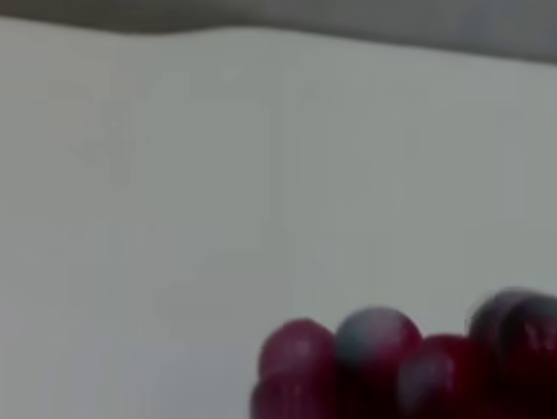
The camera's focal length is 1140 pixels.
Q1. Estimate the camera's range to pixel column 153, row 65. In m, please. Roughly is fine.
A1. It's roughly 0.46 meters from the lens.

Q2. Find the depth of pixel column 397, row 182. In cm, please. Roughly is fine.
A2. I'd say 41 centimeters.

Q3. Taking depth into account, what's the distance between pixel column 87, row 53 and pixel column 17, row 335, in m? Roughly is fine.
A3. I get 0.17 meters.

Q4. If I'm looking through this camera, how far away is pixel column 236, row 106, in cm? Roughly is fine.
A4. About 44 centimeters.

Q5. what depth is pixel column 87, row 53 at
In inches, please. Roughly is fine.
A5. 18 inches.

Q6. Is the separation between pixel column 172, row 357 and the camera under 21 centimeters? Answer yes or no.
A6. No

